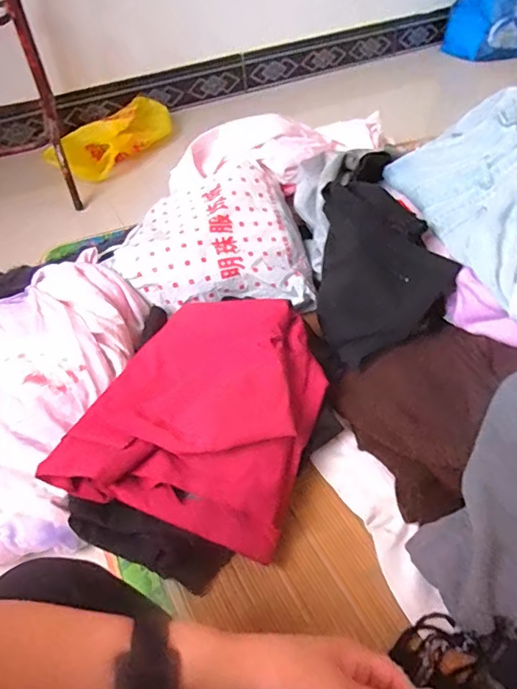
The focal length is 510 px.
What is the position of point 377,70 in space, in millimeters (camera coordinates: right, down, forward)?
(401, -919, 1718)

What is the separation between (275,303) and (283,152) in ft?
1.308

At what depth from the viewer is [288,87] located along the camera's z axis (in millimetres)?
1653

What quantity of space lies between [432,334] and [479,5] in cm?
144.0

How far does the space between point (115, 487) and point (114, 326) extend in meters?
0.257

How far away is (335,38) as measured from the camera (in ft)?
5.441

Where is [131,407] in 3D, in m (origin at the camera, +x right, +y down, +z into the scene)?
(-0.156, 0.077, 0.626)

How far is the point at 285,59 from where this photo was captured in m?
1.605

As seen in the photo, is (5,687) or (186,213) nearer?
(5,687)

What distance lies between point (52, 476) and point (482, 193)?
2.180 feet

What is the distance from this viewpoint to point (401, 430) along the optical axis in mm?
651

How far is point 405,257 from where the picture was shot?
0.705 metres

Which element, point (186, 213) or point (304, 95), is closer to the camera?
point (186, 213)

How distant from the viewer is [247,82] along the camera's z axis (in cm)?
157.3

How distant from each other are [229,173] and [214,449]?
1.631ft

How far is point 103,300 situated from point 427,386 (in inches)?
18.67

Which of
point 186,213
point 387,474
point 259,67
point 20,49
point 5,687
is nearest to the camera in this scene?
point 5,687

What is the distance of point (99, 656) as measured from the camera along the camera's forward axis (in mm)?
297

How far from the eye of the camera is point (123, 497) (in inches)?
22.25

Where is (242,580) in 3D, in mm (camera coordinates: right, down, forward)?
(-18, 267, 579)

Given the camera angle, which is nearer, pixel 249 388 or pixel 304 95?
pixel 249 388

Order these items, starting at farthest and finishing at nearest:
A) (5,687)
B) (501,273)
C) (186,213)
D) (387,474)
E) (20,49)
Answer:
1. (20,49)
2. (186,213)
3. (387,474)
4. (501,273)
5. (5,687)

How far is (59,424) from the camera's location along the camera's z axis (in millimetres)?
652
